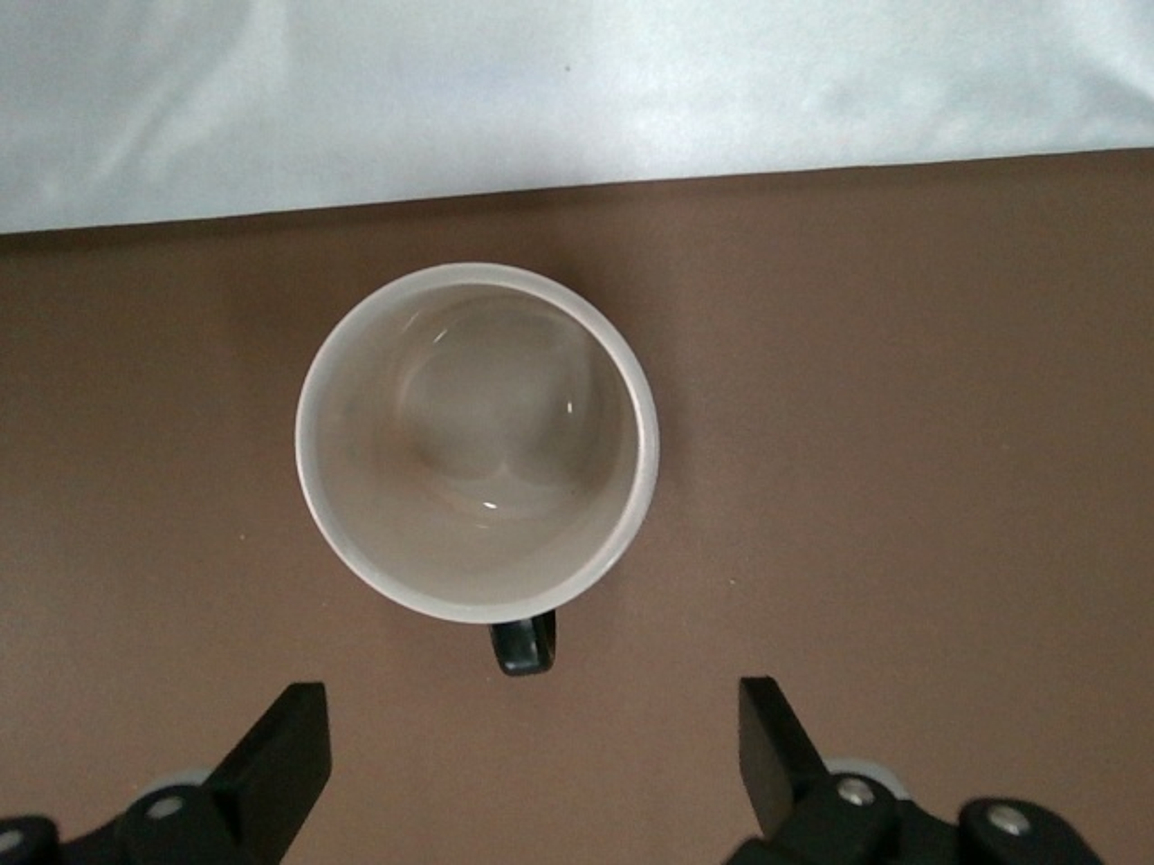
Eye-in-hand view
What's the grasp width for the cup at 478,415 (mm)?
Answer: About 97mm across.
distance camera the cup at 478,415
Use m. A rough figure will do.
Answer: Roughly 0.27m.
